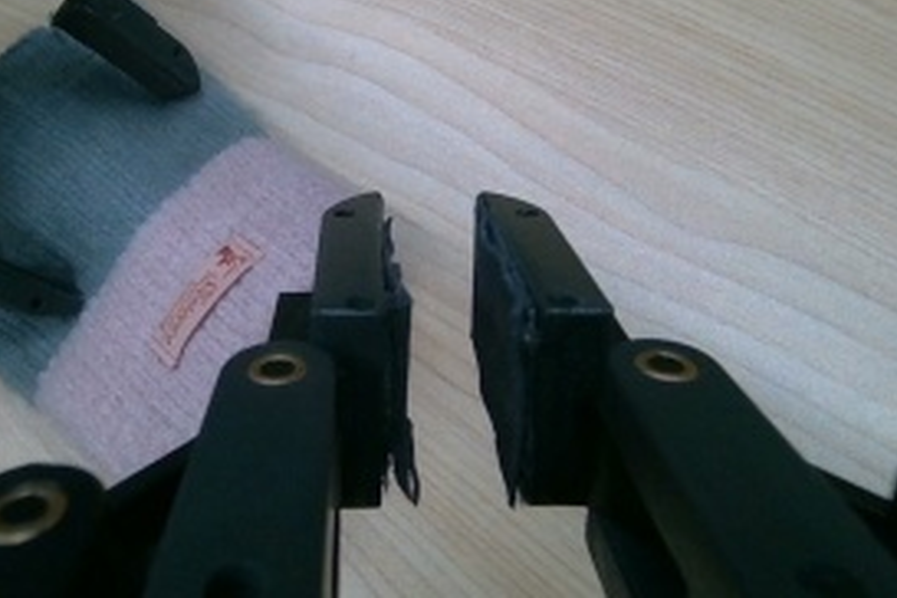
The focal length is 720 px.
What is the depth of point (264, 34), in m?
0.235
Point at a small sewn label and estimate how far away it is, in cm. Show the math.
Pixel: (238, 254)
Endpoints: (159, 354), (249, 240)
Size in pixels = √((249 − 159)² + (354 − 240)²) = 145 px
Real size ≈ 3.2 cm
Depth = focal length × real size / size in pixels = 720 × 3.2 / 145 = 15.9 cm
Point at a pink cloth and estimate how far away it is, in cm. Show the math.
Pixel: (126, 402)
Endpoints: (79, 444), (299, 161)
Size in pixels = √((299 − 79)² + (444 − 161)²) = 358 px
Real size ≈ 8.2 cm
Depth = focal length × real size / size in pixels = 720 × 8.2 / 358 = 16.5 cm
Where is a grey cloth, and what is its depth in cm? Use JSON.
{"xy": [44, 159], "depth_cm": 20.5}
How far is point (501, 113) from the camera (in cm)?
20.8
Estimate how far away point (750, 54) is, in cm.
20.3
